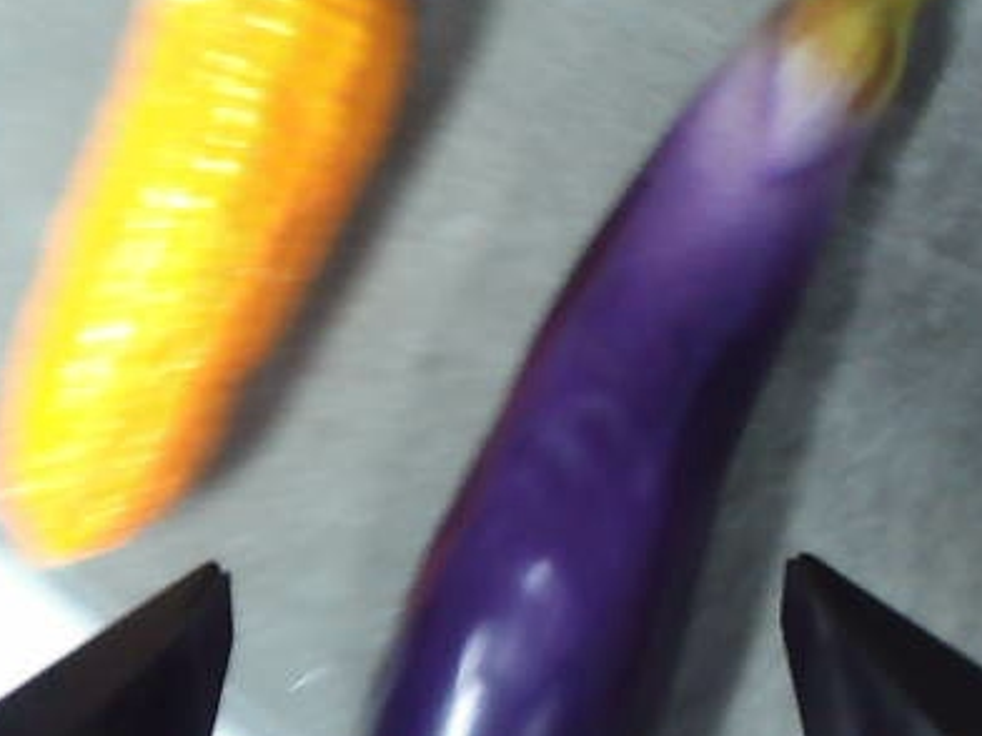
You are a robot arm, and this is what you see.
Q1. Would the NumPy slice img[:, img.shape[1] // 2:] include the corn cob seen at (199, 229)?
A1. no

Q2. If y increases upward from the bottom of the image, is the y of the eggplant seen at (612, 481) minus the y of the corn cob seen at (199, 229) positive or negative?
A2. negative

Q3. Suppose someone exchanges the positions of the eggplant seen at (612, 481) and the corn cob seen at (199, 229); where would the eggplant seen at (612, 481) sit relative to the corn cob seen at (199, 229) in the photo, left or right?
A3. left

